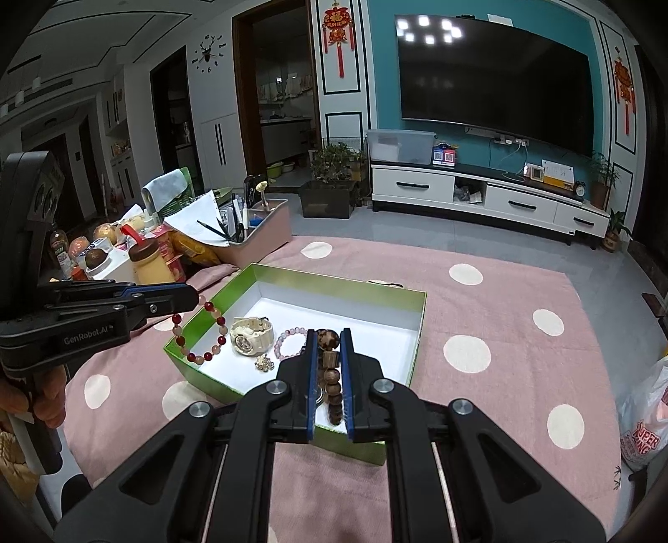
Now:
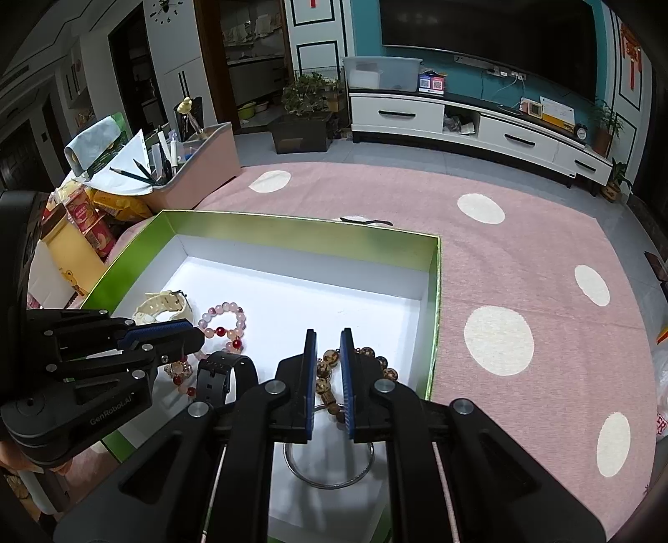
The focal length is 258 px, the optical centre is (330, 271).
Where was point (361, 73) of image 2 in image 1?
[382, 146]
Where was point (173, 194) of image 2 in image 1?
[246, 250]
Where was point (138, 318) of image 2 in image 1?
[239, 329]
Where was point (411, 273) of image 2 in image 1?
[410, 312]
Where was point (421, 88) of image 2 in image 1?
[434, 161]
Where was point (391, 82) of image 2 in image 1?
[408, 155]
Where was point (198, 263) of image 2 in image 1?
[269, 302]
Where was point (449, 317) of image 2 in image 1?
[434, 340]
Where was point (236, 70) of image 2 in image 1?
[267, 129]
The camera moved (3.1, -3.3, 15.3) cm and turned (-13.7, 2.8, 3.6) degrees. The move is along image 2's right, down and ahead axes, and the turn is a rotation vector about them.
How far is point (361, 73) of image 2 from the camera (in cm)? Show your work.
Match in image 1: (382, 146)
Lens distortion: too large to triangulate
Depth ≈ 124.0 cm
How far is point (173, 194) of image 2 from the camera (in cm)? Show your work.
Match in image 1: (246, 250)
Lens distortion: too large to triangulate
Depth ≈ 32.1 cm
